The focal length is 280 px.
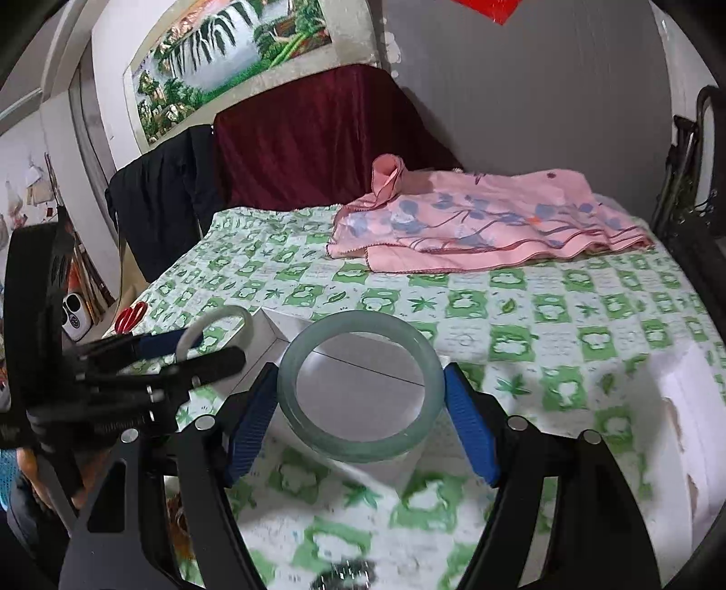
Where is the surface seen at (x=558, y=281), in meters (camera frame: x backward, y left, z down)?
(-0.266, -0.231, -0.019)

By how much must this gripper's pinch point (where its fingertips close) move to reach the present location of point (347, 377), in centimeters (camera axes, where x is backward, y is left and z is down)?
(-10.1, 1.2, 3.1)

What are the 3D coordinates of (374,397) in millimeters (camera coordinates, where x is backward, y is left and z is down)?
(-212, -11, 79)

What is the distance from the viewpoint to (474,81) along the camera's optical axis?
45.3 centimetres

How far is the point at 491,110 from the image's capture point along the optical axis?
1.590 ft

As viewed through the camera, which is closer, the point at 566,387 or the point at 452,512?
the point at 452,512

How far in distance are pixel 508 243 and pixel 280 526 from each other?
37.4cm

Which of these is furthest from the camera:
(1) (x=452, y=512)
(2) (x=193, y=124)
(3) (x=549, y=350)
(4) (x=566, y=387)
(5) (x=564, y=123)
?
(2) (x=193, y=124)

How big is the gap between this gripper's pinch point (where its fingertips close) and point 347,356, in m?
0.11

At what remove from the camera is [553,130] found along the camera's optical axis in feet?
1.46

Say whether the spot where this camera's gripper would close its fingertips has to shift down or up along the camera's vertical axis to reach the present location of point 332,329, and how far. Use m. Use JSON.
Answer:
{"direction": "up", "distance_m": 0.022}

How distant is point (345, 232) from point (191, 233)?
651 millimetres

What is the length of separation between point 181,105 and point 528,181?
1.15 m

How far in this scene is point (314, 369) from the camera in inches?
9.65

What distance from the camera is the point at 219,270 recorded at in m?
0.45

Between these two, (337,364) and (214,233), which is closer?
(337,364)

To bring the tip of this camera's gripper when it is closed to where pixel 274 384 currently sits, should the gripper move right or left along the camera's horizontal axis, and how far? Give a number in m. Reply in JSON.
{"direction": "left", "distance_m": 0.037}

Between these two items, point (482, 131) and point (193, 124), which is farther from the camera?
point (193, 124)

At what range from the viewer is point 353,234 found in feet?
1.34

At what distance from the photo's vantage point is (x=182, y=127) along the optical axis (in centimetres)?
75.1

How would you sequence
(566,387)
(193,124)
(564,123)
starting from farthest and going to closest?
(193,124)
(564,123)
(566,387)

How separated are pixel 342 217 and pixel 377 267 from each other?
164mm

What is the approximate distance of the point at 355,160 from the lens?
475 millimetres

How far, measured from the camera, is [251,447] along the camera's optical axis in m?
0.07

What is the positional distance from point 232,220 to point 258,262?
25.5 centimetres

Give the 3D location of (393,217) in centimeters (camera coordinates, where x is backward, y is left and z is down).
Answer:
(-41.7, -5.1, -12.4)

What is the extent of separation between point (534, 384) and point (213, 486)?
0.23 metres
